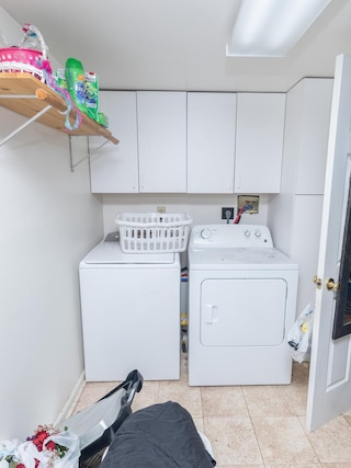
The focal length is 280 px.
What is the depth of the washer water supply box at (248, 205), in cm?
252.7
